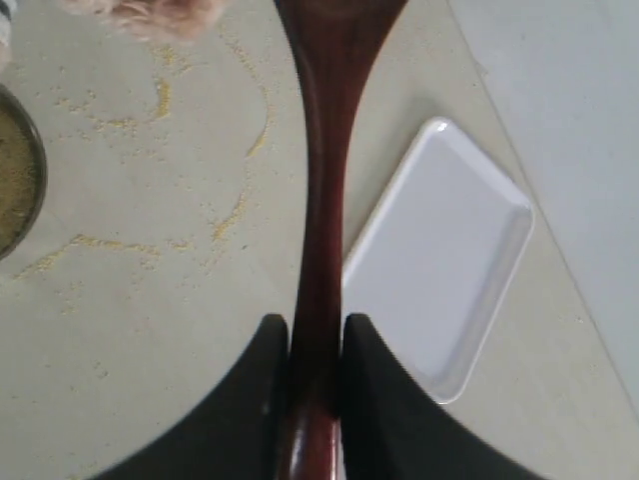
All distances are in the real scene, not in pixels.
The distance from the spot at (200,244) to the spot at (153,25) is 182 mm.
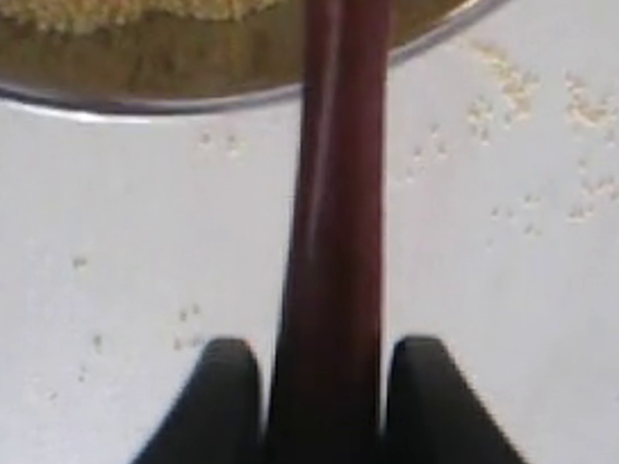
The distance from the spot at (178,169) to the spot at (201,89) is 88 mm.
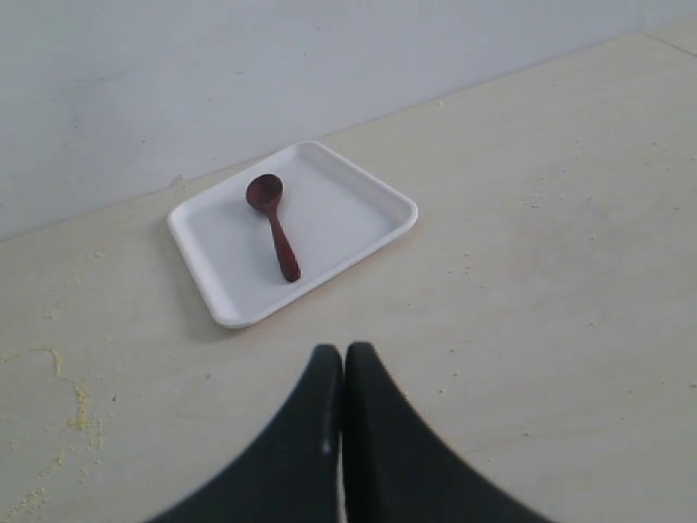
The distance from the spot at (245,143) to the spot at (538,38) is 373 mm.
